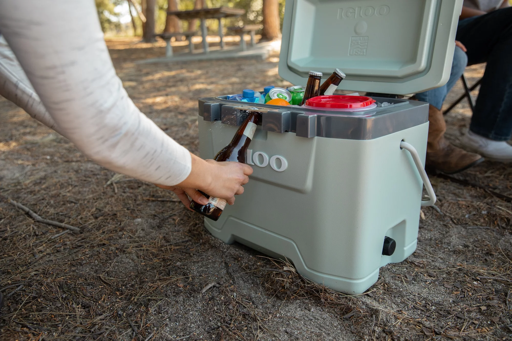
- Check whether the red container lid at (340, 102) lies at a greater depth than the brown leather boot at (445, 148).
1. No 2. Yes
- 1. No
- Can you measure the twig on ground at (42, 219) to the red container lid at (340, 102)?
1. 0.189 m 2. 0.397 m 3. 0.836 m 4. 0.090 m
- 3. 0.836 m
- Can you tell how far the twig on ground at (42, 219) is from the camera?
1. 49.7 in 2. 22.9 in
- 1. 49.7 in
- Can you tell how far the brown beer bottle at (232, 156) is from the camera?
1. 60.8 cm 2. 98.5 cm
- 2. 98.5 cm
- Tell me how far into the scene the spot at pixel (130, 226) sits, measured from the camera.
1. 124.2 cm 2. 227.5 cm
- 1. 124.2 cm
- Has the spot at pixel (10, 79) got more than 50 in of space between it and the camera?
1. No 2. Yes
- 1. No
